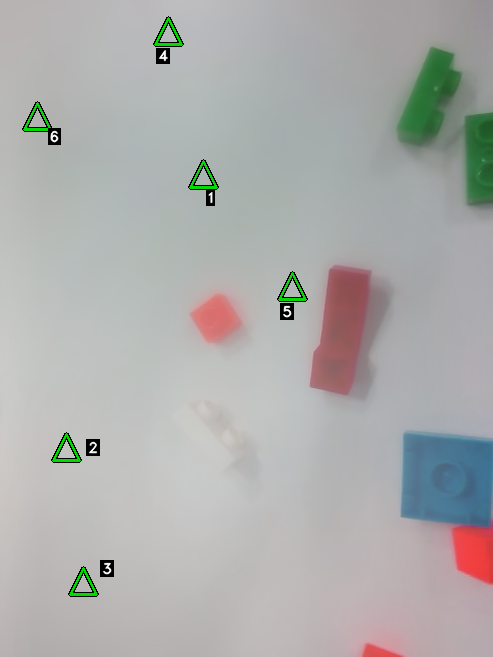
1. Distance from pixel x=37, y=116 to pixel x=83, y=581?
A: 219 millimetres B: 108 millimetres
A
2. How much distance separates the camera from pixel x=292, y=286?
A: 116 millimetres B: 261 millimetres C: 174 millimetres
B
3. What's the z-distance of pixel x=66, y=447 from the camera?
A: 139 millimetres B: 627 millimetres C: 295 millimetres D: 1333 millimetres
C
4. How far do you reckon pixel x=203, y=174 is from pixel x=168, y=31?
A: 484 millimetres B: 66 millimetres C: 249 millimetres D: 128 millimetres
B
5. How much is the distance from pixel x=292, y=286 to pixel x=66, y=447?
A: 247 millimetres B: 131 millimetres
B
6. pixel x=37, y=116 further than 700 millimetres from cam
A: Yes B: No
B
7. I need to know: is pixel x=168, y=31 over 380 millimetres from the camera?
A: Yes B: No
B
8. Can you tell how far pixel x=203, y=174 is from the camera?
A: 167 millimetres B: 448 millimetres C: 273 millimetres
C
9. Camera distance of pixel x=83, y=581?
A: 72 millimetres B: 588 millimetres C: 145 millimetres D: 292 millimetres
D
